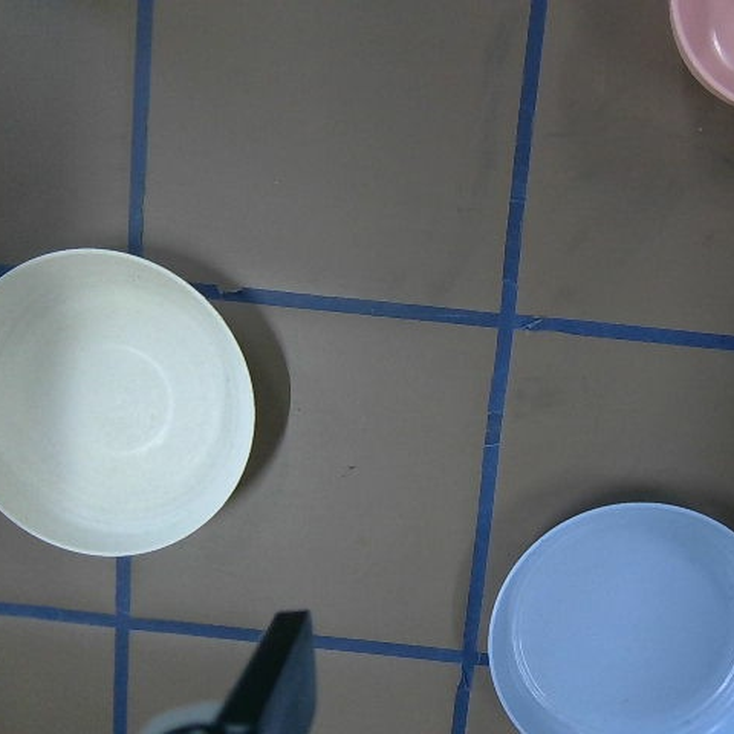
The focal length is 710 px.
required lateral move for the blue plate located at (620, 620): right
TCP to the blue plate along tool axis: 12.6 in
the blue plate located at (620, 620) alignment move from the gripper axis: right 3.5 in, then down 6.1 in
